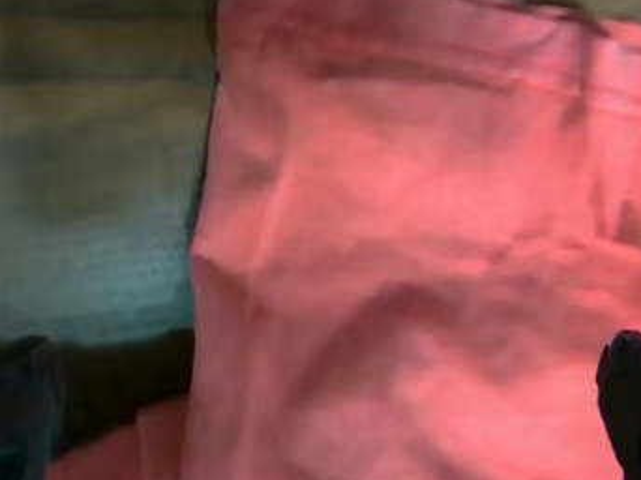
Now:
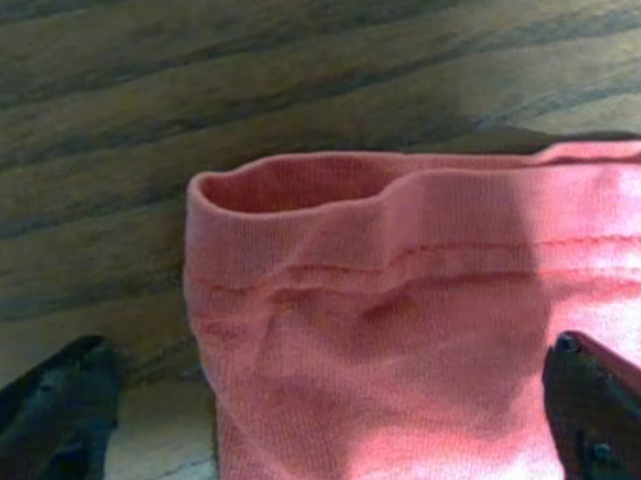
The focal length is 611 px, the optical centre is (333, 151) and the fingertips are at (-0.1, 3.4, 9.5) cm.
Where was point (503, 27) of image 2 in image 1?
out of view
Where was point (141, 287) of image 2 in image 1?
[179, 15]
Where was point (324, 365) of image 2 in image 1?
[289, 82]
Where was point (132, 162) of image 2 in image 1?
out of view
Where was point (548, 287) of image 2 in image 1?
[432, 73]
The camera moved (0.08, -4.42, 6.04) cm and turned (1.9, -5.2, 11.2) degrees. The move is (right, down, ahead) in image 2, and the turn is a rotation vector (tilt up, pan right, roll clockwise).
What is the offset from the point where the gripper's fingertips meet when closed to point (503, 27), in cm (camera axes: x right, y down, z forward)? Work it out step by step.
Match in image 1: out of view, so can't triangulate
Estimated depth ≈ 10.2 cm
Right of the camera = (x − centre x) × depth ÷ focal length = (503 − 333) × 10.2 ÷ 611 = 2.8 cm
Down from the camera = (y − centre y) × depth ÷ focal length = (27 − 151) × 10.2 ÷ 611 = -2.1 cm
Offset = (right, down, depth) − fingertips = (2.8, -2.1, 10.2) − (-0.1, 3.4, 9.5) = (2.9, -5.5, 0.7) cm
Is that point where the fingertips would close? no
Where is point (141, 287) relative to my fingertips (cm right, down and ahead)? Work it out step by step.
Match in image 1: (179, 15)
Lens distortion: small
Without the rotation = (179, 15) rotated by (-1.9, 5.2, -11.2) degrees = (216, 65)
Parallax in y = 65 − 287 = -222 px
Pixels from centre = 65 − 151 = -86 px
Depth = (focal length × move down − pixels from centre × move ahead) ÷ parallax = (611 × (-4.42) − (-86) × 6.04) ÷ (-222) = (-2700.62 − (-519.44)) ÷ (-222) = -2181.18 ÷ (-222) = 9.8 cm
Right of the camera = (x − centre x) × depth ÷ focal length = (141 − 333) × 9.8 ÷ 611 = -3.1 cm
Down from the camera = (y − centre y) × depth ÷ focal length = (287 − 151) × 9.8 ÷ 611 = 2.2 cm
Offset = (right, down, depth) − fingertips = (-3.1, 2.2, 9.8) − (-0.1, 3.4, 9.5) = (-3.0, -1.2, 0.3) cm
Is that point where the fingertips would close? maybe
